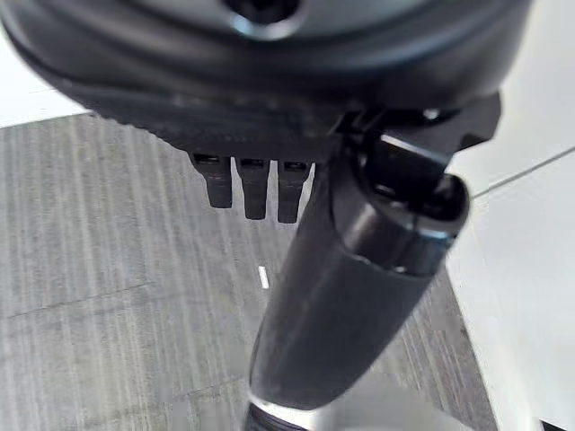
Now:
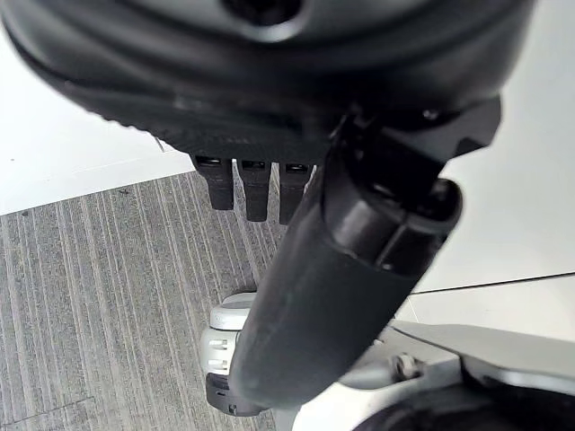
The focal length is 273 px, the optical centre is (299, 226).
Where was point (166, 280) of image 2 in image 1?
hidden
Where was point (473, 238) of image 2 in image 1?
[544, 116]
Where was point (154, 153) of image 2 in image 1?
hidden
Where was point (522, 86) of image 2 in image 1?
out of view
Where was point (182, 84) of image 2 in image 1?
on the gripper
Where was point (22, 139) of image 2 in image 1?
hidden
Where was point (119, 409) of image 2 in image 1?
[178, 294]
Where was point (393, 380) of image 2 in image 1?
out of view
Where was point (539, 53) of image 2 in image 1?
out of view
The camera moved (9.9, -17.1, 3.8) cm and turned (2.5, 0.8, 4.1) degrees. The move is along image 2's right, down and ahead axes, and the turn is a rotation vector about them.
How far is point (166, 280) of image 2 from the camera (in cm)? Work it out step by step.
In image 1: hidden, so can't triangulate
Depth ≈ 60.8 cm
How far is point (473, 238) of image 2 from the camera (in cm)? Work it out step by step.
In image 1: (544, 116)
Lens distortion: small
Without the rotation = (544, 116) rotated by (-2.5, -0.8, -4.1) degrees = (525, 114)
Shift in y = 114 - 238 = -124 px
Pixels from centre = 114 - 226 = -112 px
Depth = (focal length × move down - pixels from centre × move ahead) / shift = (273 × (-17.1) - (-112) × 3.8) / (-124) = (-4668.3 - (-425.6)) / (-124) = -4242.7 / (-124) = 34.2 cm
